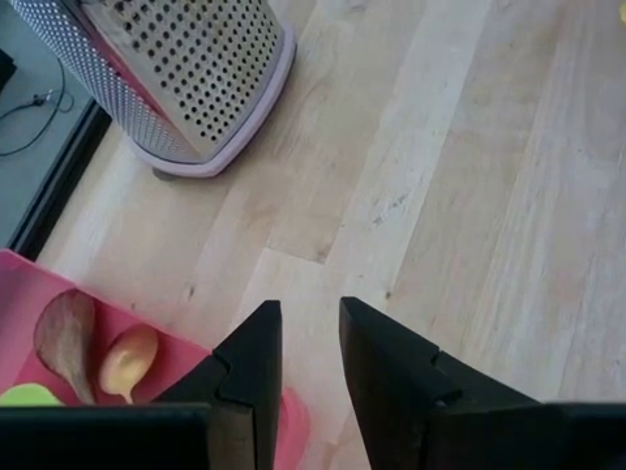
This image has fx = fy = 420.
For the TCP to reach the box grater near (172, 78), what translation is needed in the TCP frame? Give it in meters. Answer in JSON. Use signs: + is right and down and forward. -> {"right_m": -0.070, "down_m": -0.060, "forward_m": 0.187}
